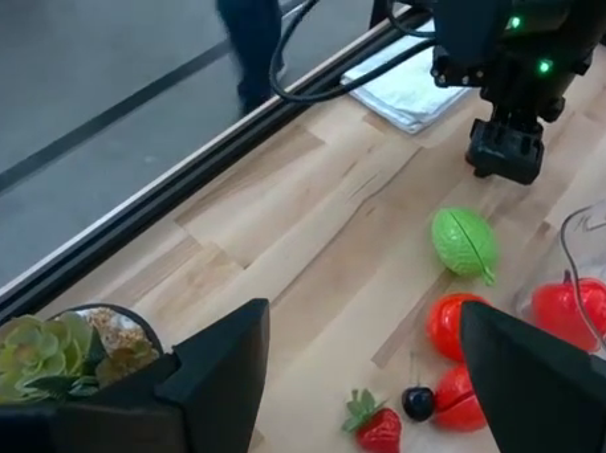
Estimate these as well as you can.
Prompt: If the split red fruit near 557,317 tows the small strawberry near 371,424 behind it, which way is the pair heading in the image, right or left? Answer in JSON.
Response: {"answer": "right"}

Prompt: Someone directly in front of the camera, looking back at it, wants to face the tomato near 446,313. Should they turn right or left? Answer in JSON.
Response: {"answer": "left"}

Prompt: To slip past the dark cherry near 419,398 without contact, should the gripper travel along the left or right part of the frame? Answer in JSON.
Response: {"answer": "left"}

